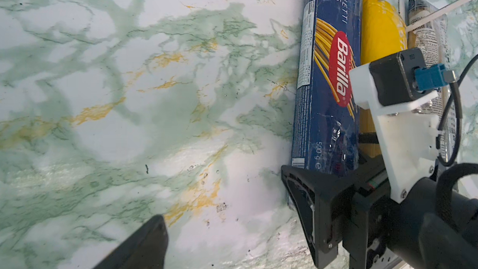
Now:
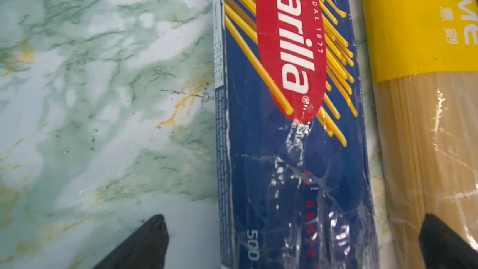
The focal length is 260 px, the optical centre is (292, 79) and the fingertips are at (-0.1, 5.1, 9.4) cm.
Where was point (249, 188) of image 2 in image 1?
[320, 126]
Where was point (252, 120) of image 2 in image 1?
[322, 101]
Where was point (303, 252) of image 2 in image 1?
[336, 155]
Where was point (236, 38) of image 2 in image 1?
[319, 66]
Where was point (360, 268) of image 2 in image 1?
[353, 167]
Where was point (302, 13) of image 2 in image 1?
[345, 63]
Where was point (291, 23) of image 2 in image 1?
[341, 66]
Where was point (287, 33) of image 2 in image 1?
[339, 70]
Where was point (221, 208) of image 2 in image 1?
[300, 135]
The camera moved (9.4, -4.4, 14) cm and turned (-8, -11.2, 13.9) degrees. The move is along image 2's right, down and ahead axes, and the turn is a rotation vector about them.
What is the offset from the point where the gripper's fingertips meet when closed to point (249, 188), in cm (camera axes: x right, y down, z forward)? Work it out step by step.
Same point in image 1: (320, 126)
Lens distortion: small
With the camera's turn undone = (320, 126) rotated by (8, 11.2, -13.9) degrees = (379, 76)
Parallax in x = 379 - 249 = 130 px
Pixels from centre = 379 - 292 = 87 px
Depth = (focal length · move right - pixels from centre · move ahead) / parallax = (260 · 9.4 - 87 · 14) / 130 = (2444 - 1218) / 130 = 1226 / 130 = 9.4 cm
Right of the camera ≈ -1.5 cm
Down from the camera ≈ 3.7 cm
Offset = (right, down, depth) - fingertips = (-1.5, 3.7, 9.4) - (-0.1, 5.1, 9.4) = (-1.4, -1.4, 0.0) cm
Between the fingers? maybe
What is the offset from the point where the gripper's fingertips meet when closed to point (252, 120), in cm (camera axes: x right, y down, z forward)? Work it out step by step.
Same point in image 1: (322, 101)
Lens distortion: small
With the camera's turn undone = (322, 101) rotated by (8, 11.2, -13.9) degrees = (375, 50)
Parallax in x = 375 - 252 = 123 px
Pixels from centre = 375 - 292 = 83 px
Depth = (focal length · move right - pixels from centre · move ahead) / parallax = (260 · 9.4 - 83 · 14) / 123 = (2444 - 1162) / 123 = 1282 / 123 = 10.4 cm
Right of the camera = (x - centre x) · depth / focal length = (252 - 292) · 10.4 / 260 = -1.6 cm
Down from the camera = (y - centre y) · depth / focal length = (120 - 79) · 10.4 / 260 = 1.6 cm
Offset = (right, down, depth) - fingertips = (-1.6, 1.6, 10.4) - (-0.1, 5.1, 9.4) = (-1.5, -3.5, 1.0) cm
Between the fingers? no
